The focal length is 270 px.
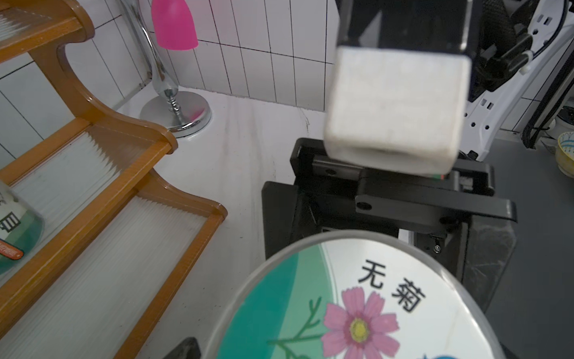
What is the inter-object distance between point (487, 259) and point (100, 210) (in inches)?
14.23

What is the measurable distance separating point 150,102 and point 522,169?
2.823ft

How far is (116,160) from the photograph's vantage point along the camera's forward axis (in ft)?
1.261

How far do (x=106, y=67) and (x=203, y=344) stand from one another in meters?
0.672

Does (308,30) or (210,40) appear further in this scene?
(210,40)

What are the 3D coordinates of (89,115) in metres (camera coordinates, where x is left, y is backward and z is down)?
(0.257, -0.417, -0.078)

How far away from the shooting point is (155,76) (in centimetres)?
62.0

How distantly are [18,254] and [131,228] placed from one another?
19.2 cm

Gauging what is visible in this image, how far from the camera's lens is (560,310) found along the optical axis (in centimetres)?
34.5

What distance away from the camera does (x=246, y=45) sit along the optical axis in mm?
706

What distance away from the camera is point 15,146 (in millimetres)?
595

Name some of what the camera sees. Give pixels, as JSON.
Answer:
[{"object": "lid", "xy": [349, 347]}]

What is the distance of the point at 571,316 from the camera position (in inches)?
13.33

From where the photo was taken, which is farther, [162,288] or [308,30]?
[308,30]

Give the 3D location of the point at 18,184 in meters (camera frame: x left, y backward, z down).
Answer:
(0.293, -0.359, 0.007)

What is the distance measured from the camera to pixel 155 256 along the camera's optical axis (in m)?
0.455

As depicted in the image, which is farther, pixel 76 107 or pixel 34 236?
pixel 76 107

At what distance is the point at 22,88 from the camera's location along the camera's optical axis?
59.9 cm
